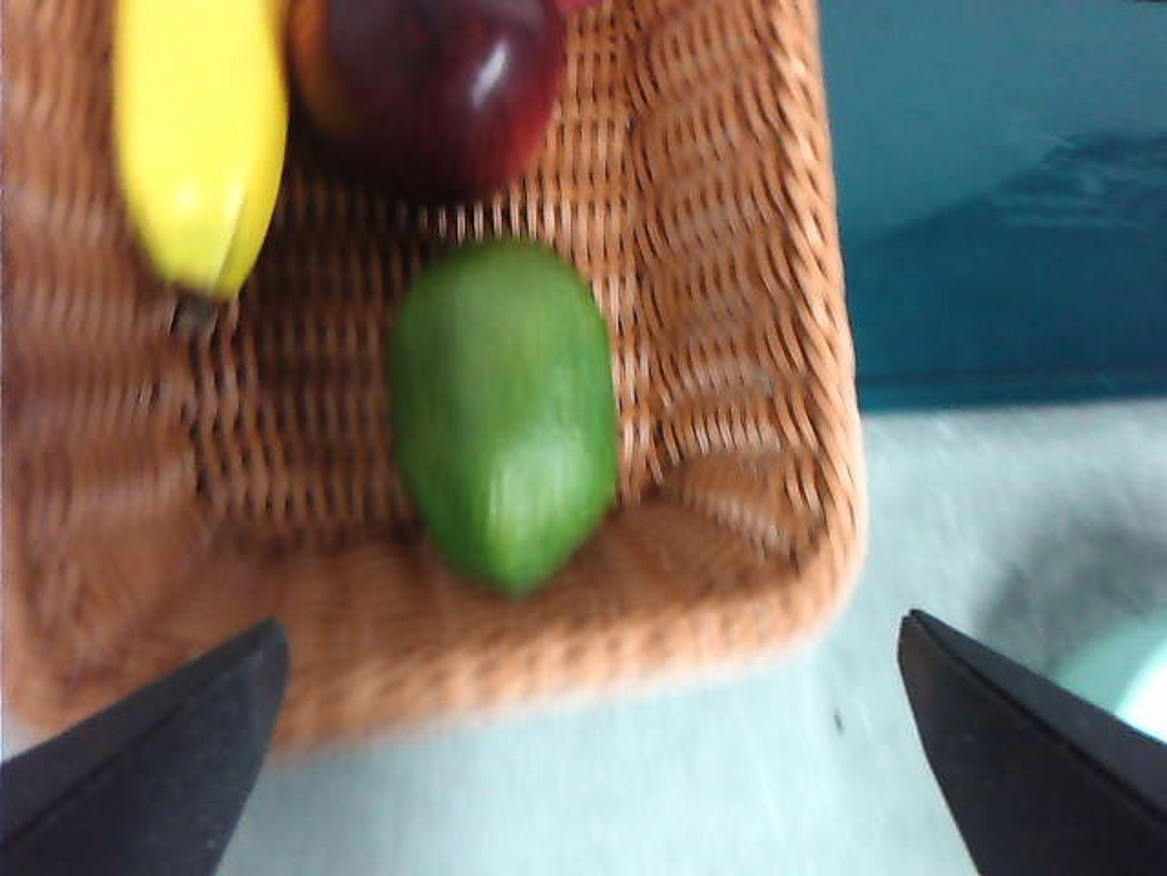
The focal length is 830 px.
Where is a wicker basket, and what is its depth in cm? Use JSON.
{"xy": [201, 488], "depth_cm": 22.2}
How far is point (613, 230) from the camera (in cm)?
25.0
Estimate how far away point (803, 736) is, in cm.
27.1
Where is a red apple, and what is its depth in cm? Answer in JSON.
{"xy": [434, 92], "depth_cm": 18.4}
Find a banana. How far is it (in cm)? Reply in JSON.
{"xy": [201, 81], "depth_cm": 18.6}
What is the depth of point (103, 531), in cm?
18.4
